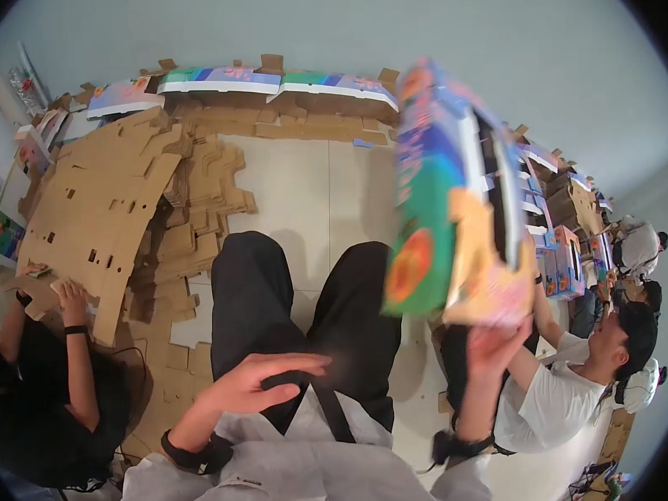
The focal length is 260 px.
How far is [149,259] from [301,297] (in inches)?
20.42

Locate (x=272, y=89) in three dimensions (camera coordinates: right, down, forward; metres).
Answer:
(-0.211, -0.575, 0.762)

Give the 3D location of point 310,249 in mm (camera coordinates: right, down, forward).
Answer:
(-80, -3, 869)

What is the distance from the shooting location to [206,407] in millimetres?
239

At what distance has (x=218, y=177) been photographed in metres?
0.81

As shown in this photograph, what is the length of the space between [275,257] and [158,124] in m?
0.74

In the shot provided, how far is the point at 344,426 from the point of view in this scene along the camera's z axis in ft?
1.19

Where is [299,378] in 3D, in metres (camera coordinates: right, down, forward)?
(-0.057, 0.219, 0.397)

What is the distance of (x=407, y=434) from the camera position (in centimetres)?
63.5

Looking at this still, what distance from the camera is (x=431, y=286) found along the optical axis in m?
0.23

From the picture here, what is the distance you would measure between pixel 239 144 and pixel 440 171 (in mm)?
896

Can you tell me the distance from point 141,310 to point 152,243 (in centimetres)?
23.0

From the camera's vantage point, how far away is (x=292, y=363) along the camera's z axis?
10.16 inches

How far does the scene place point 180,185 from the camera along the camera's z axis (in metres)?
0.69

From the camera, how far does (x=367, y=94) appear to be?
0.80 m

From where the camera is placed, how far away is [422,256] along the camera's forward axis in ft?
0.83
